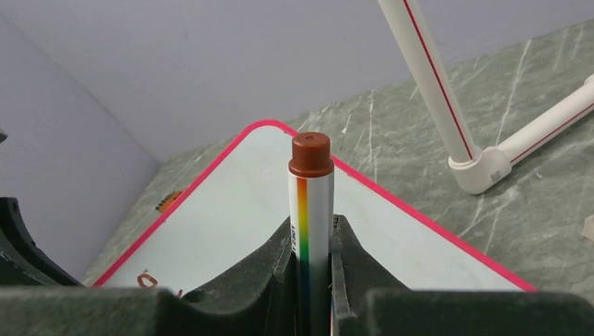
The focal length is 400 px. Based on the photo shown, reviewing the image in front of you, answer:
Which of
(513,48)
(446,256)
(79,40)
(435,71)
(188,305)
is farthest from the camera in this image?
(79,40)

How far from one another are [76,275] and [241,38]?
21.39 inches

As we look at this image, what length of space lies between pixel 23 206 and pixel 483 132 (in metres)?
0.77

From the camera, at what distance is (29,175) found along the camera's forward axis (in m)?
0.77

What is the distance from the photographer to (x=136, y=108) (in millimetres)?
875

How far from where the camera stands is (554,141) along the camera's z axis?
385mm

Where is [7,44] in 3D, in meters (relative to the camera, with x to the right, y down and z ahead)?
(-0.530, -0.227, 0.784)

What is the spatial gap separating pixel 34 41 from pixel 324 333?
923 mm

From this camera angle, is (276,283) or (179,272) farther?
(179,272)

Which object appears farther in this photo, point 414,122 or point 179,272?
point 414,122

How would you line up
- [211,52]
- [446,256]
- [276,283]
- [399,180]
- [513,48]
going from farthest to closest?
[211,52], [513,48], [399,180], [446,256], [276,283]

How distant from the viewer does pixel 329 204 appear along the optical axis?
98 mm

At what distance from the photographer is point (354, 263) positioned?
9.5cm

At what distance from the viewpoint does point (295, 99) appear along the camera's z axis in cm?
72.8

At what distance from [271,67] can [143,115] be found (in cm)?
34.6

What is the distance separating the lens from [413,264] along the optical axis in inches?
11.09

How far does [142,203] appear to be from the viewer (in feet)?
2.80

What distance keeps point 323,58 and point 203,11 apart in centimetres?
20.6

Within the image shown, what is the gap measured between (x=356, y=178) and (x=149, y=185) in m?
0.69

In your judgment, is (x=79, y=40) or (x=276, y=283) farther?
(x=79, y=40)

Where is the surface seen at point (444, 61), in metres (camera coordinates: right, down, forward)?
(0.222, -0.161, 0.586)

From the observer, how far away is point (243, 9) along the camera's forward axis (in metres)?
0.63

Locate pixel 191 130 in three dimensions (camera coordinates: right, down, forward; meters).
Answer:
(-0.223, -0.080, 0.875)
